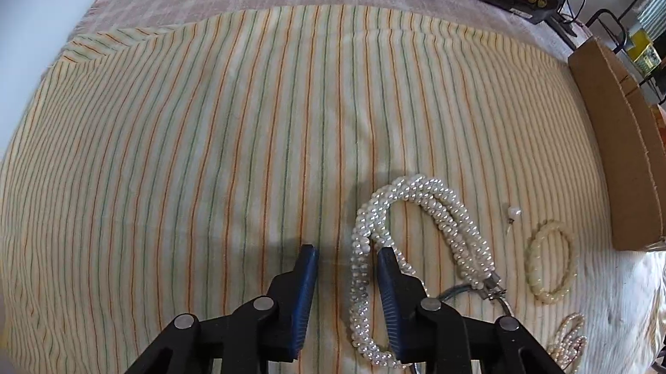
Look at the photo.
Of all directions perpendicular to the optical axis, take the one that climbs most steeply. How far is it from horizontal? Approx. 18°.
